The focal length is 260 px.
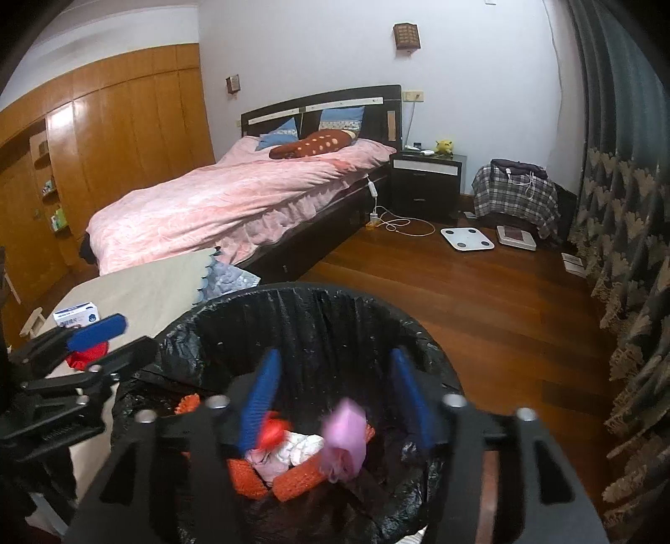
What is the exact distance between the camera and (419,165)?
1.513 meters

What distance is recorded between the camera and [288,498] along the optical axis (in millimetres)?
188

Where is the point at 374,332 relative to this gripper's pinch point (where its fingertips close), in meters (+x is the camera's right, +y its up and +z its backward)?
(0.045, -0.018, -0.164)

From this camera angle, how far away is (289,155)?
1.494 metres

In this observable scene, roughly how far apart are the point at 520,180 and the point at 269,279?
1631 mm

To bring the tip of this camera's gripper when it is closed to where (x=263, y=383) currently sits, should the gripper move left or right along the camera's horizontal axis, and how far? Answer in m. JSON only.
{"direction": "left", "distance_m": 0.031}

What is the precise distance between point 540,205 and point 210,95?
399.8cm

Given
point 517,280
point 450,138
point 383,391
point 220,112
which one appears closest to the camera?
point 383,391

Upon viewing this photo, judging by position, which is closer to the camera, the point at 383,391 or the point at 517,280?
the point at 383,391

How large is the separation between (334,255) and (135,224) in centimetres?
102.0

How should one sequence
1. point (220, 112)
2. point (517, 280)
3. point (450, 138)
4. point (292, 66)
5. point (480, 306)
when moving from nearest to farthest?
1. point (480, 306)
2. point (517, 280)
3. point (450, 138)
4. point (292, 66)
5. point (220, 112)

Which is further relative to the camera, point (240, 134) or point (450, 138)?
point (240, 134)

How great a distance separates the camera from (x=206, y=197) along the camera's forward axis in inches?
34.84

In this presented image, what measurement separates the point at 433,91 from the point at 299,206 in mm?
1456

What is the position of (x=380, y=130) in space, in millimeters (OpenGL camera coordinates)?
(365, 1239, -1763)

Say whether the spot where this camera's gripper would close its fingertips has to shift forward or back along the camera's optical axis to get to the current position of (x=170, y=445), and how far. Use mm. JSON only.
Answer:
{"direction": "back", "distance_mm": 68}

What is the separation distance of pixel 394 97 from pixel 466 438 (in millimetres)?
2208

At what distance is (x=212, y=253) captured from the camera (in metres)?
0.511

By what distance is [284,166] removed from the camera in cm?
127.1

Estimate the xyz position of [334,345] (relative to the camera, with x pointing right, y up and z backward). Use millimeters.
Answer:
(0, -78, -326)

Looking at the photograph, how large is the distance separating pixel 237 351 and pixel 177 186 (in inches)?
62.69

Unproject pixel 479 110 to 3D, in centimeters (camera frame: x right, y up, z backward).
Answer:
(105.5, 128.0, -132.8)

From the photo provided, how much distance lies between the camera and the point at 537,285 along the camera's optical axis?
1.035 metres

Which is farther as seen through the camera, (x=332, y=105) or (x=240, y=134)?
(x=240, y=134)

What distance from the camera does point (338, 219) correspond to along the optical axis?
143.3cm

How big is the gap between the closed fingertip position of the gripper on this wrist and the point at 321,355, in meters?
0.213

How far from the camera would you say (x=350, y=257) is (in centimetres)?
140.7
